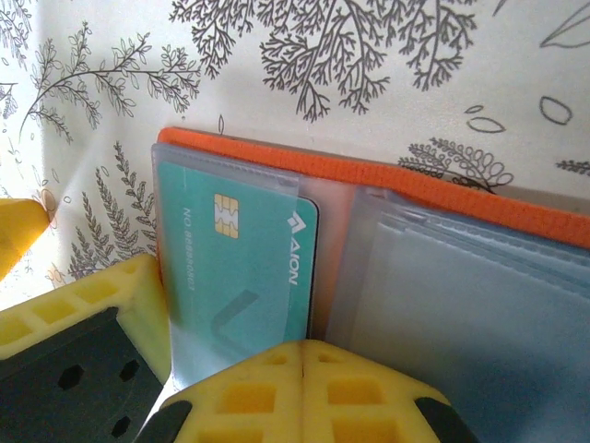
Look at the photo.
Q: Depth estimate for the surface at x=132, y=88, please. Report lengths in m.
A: 0.116
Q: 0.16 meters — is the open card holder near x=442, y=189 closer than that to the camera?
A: yes
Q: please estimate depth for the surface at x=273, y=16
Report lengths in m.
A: 0.082
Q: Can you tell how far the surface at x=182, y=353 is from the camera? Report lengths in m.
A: 0.132
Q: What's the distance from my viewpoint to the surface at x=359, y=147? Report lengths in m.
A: 0.079
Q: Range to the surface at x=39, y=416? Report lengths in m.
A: 0.081
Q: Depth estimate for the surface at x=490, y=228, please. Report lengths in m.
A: 0.066
